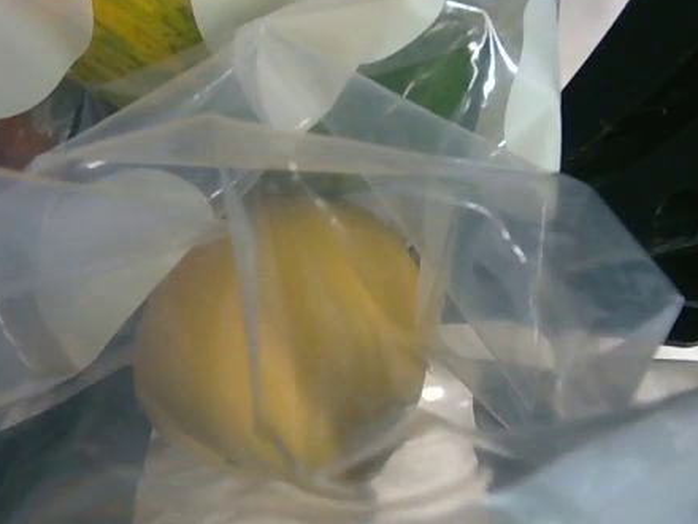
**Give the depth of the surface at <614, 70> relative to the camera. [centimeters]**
11.6 centimeters

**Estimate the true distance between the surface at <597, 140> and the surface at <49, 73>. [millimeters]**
94 millimeters

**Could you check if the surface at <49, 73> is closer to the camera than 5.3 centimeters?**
No

